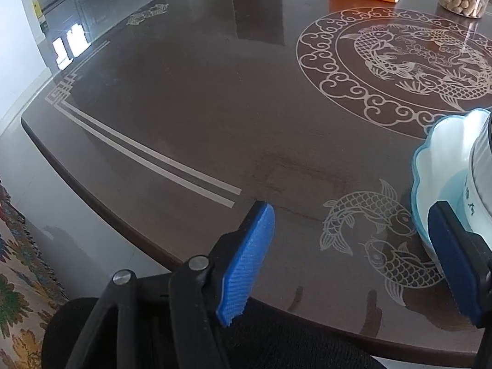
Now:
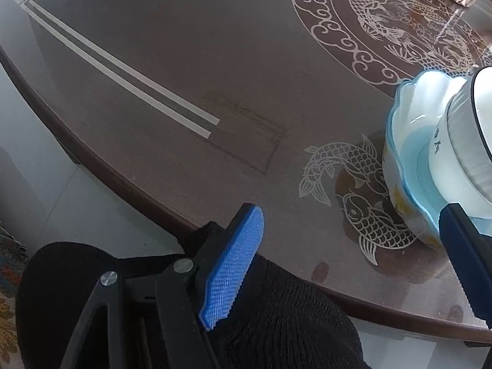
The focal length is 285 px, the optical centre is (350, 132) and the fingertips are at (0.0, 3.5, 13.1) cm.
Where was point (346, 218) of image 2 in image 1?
[369, 265]
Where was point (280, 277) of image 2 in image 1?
[294, 328]
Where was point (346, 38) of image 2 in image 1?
[356, 86]
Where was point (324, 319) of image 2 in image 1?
[345, 365]
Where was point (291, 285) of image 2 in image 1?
[305, 334]
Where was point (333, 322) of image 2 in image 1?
[357, 367]
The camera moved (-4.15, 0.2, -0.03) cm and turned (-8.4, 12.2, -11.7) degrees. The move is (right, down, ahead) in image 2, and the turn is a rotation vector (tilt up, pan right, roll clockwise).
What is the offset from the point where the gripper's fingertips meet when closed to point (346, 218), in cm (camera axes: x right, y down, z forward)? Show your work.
Same point in image 1: (369, 265)
Lens distortion: significant, but it mostly cancels in the depth
With the camera's turn undone = (369, 265) rotated by (8.4, -12.2, 11.7) degrees = (287, 214)
Parallax in x = 287 - 346 = -59 px
Pixels from centre = 287 - 350 = -63 px
Depth = (focal length * move right - pixels from centre * move ahead) / parallax = (285 * (-4.15) - (-63) * (-0.03)) / (-59) = (-1182.75 - 1.89) / (-59) = -1184.64 / (-59) = 20.1 cm
Right of the camera ~ -0.3 cm
Down from the camera ~ 6.2 cm
From the fingertips = (right, down, depth) - fingertips = (-0.3, 6.2, 20.1) - (0.0, 3.5, 13.1) = (-0.3, 2.7, 7.0) cm
Is that point where the fingertips would close? no
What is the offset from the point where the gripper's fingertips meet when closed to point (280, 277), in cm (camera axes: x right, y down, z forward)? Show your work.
Same point in image 1: (294, 328)
Lens distortion: too large to triangulate
Estimated depth ~ 13.9 cm
Right of the camera ~ -3.8 cm
Down from the camera ~ 8.0 cm
From the fingertips = (right, down, depth) - fingertips = (-3.8, 8.0, 13.9) - (0.0, 3.5, 13.1) = (-3.8, 4.5, 0.8) cm
Is that point where the fingertips would close? no
